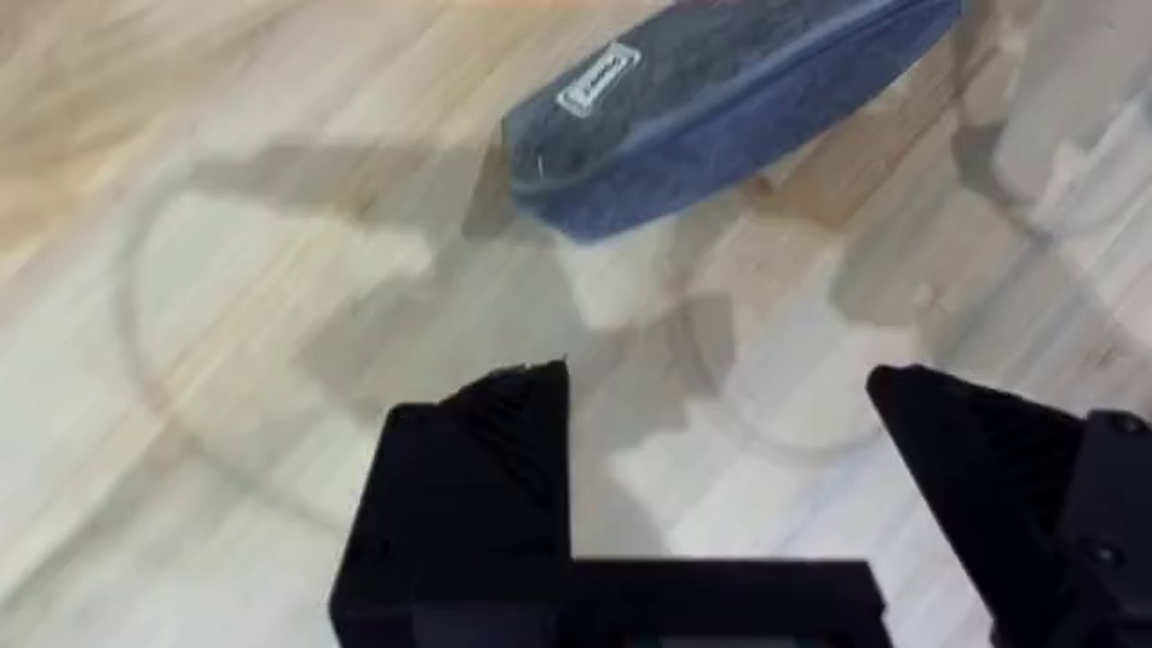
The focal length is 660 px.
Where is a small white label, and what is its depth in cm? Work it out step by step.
Location: (578, 98)
Endpoints: (568, 110), (631, 48)
Size in pixels = sqrt((631 - 568)^2 + (110 - 48)^2) = 88 px
Physical size ≈ 3.8 cm
Depth = focal length * physical size / size in pixels = 660 * 3.8 / 88 = 28.5 cm
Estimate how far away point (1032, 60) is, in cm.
38.9
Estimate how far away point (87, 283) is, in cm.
28.5
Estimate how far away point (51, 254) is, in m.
0.281
